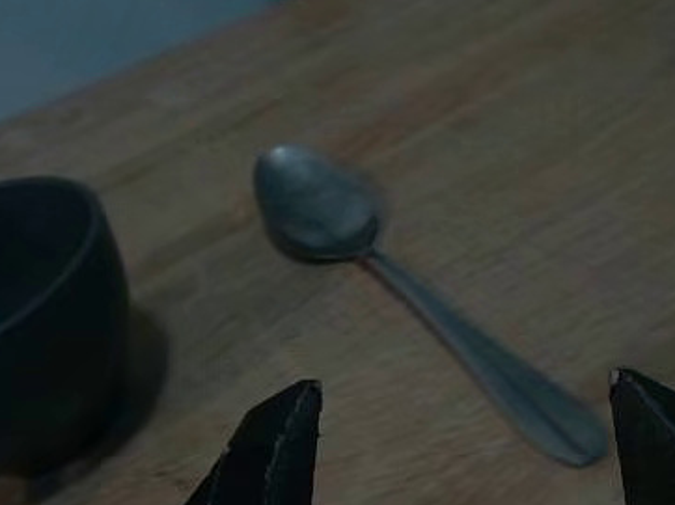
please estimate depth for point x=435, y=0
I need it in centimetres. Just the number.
51.4
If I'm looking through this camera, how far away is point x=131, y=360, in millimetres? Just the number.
285
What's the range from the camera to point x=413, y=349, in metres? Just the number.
0.249
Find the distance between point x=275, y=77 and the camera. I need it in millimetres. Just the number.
482
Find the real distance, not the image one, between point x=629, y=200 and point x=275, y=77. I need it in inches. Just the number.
10.3
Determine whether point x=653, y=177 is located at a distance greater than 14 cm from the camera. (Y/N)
Y
